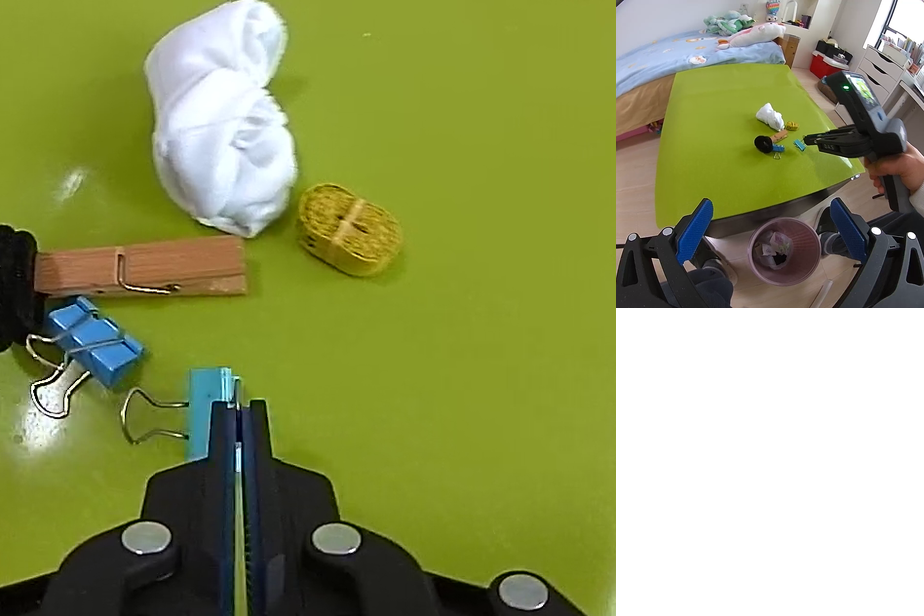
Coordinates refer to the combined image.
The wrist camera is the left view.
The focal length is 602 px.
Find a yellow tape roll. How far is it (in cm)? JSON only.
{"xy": [349, 232], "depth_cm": 16.7}
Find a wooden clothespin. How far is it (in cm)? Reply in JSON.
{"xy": [154, 271], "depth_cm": 16.5}
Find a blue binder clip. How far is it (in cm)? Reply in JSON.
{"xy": [96, 349], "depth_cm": 16.0}
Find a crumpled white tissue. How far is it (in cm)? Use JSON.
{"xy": [227, 120], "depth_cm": 15.5}
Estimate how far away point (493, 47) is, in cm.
21.2
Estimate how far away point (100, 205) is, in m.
0.188
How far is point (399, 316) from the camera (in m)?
0.171
